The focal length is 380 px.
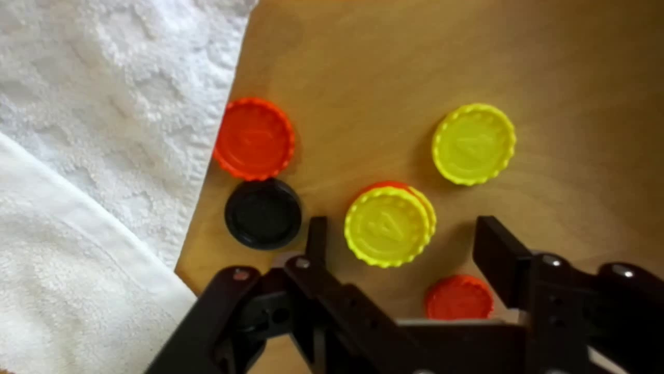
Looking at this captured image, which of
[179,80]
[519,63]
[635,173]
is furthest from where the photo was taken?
[635,173]

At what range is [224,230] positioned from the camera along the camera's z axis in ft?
0.537

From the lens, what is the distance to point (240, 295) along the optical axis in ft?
0.343

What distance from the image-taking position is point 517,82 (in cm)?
14.2

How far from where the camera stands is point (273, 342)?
19.1cm

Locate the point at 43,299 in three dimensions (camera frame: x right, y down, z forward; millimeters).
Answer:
(-123, 46, 160)

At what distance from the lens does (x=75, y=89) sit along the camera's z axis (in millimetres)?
127

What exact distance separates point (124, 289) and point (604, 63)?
209mm

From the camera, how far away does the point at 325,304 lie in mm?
94

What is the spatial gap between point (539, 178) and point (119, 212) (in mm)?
173

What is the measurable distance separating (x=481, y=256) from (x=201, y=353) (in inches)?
4.66

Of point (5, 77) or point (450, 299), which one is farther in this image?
point (450, 299)

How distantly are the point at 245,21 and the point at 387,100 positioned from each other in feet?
0.187

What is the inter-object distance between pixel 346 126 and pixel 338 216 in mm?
39

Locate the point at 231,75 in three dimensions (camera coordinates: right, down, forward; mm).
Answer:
(-34, -37, 123)

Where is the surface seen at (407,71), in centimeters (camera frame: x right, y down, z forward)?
(2.7, -4.3, 13.9)

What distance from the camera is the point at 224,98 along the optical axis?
126 mm

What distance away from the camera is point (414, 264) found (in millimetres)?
175

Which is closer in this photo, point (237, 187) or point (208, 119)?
point (208, 119)

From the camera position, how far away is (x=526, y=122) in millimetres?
149

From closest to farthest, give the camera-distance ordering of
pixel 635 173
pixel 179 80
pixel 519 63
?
pixel 179 80 < pixel 519 63 < pixel 635 173

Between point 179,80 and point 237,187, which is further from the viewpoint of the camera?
point 237,187

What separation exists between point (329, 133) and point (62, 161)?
0.333ft
